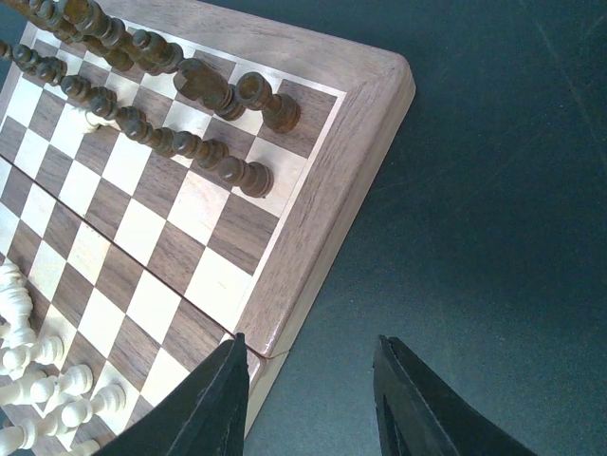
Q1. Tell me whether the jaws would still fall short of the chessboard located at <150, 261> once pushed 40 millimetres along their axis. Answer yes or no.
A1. yes

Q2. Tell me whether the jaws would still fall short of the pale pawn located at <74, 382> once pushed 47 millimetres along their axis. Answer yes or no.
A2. yes

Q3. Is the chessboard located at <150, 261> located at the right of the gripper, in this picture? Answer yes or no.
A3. no

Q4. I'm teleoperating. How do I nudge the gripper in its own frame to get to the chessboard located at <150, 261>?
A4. 85 millimetres to the left, 31 millimetres down and 98 millimetres forward

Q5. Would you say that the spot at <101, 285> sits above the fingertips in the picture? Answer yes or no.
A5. yes

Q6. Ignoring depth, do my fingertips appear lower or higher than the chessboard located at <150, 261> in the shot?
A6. lower

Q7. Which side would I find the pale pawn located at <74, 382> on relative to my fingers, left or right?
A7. left

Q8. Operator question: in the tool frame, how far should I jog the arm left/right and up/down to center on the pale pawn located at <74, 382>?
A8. 129 millimetres to the left and 93 millimetres down

